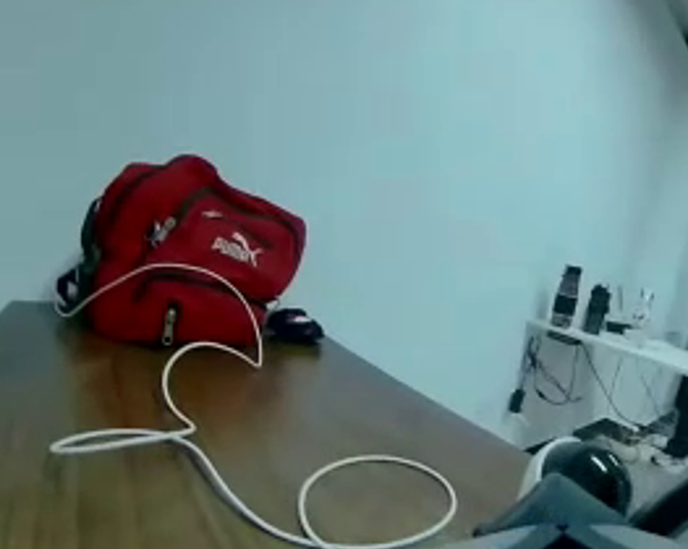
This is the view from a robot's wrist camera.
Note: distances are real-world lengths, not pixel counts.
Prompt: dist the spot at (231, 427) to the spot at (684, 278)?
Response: Roughly 263.1 centimeters

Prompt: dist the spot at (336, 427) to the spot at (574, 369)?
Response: Roughly 142.0 centimeters

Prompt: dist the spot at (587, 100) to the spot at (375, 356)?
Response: Roughly 138.0 centimeters

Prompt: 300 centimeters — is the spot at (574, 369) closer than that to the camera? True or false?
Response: True

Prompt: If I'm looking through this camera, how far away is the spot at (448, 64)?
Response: Roughly 113.5 centimeters

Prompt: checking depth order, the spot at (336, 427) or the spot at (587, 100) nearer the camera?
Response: The spot at (336, 427)

